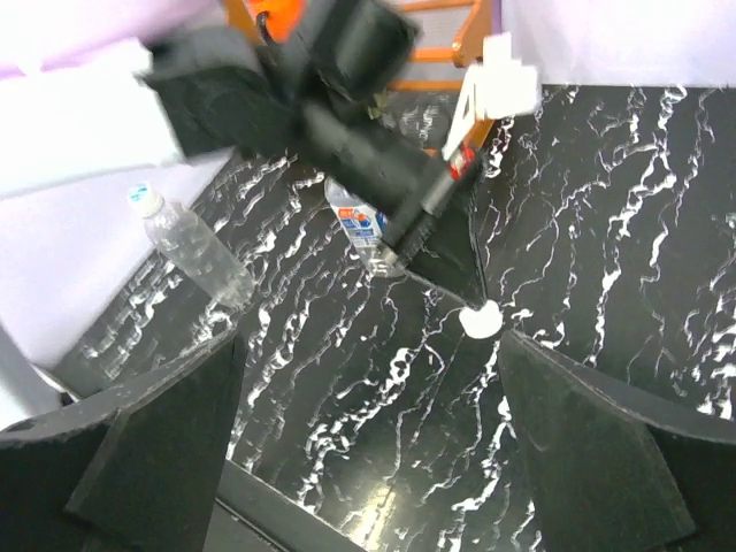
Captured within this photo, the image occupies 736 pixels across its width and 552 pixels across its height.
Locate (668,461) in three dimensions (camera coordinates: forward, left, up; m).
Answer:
(0.062, -0.041, -0.025)

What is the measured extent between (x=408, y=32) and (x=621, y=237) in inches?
14.77

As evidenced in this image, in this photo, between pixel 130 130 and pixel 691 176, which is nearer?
pixel 130 130

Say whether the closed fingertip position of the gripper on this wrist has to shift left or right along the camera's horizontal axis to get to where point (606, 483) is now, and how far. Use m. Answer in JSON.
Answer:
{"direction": "right", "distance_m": 0.043}

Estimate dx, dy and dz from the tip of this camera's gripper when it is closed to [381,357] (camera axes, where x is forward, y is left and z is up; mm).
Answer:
(386, -12, -71)

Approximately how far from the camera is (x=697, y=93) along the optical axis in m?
0.607

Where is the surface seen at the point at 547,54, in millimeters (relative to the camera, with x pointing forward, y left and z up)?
(675, -265, 343)

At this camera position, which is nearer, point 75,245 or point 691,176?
point 691,176

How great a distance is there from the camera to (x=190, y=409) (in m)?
0.106

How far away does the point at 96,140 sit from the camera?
0.849ft

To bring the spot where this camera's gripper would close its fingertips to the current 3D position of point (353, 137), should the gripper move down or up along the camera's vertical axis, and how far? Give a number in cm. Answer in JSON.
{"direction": "up", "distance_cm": 11.6}

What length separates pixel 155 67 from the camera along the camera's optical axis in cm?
25.1

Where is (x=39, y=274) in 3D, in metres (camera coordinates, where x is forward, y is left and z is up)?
(0.722, 0.539, 0.011)

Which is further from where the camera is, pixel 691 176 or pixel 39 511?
pixel 691 176

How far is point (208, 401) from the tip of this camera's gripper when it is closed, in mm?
53

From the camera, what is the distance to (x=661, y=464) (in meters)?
0.063

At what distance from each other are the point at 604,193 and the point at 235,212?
0.580 meters

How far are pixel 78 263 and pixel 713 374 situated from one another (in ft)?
2.962

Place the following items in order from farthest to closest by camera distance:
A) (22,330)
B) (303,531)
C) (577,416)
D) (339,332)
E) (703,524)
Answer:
(22,330)
(339,332)
(303,531)
(577,416)
(703,524)

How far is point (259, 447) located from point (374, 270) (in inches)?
10.27

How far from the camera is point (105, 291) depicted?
79.1 cm

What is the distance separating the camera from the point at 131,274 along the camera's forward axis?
78.7 cm

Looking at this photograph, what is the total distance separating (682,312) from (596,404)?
0.459m

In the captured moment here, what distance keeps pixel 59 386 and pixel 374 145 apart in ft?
2.184

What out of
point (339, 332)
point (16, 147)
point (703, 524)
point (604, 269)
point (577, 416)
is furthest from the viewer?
point (339, 332)

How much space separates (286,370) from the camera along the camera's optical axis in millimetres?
567

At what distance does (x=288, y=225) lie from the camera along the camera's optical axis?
722 mm
